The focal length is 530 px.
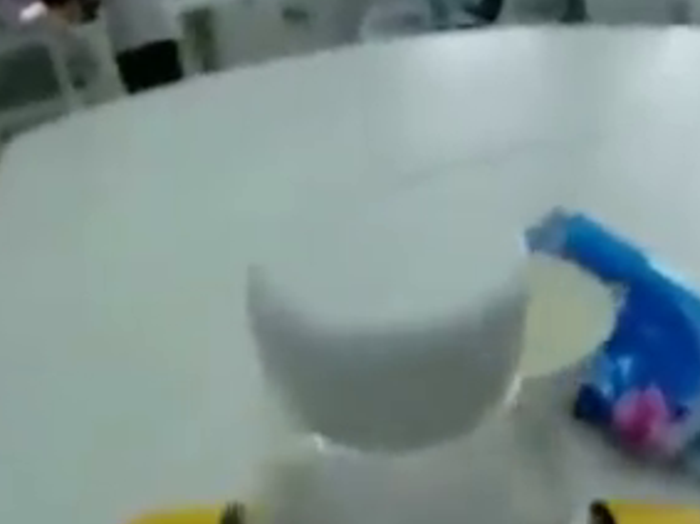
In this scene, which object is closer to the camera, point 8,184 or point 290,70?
point 8,184

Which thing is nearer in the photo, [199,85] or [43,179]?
[43,179]

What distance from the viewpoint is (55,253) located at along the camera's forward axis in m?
0.420

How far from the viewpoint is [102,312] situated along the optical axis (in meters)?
0.343

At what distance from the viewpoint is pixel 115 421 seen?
0.261 meters

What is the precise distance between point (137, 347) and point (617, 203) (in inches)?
15.35

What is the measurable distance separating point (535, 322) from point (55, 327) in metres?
0.319

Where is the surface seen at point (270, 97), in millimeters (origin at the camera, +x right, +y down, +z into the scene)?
(-116, -234, 722)

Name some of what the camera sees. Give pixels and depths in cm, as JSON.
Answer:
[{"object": "blue packet", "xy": [678, 369], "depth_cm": 20.5}]

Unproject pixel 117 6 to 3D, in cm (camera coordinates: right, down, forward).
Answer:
(-110.1, -118.0, 205.9)

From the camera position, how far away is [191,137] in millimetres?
620

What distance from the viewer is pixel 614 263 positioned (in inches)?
9.85

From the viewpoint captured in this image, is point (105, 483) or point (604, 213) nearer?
point (105, 483)

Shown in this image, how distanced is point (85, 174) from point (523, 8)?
6.965 ft

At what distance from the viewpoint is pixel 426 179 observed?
1.522 feet

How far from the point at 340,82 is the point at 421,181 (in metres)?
0.364

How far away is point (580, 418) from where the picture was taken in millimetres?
233

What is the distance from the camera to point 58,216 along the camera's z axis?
0.482 metres
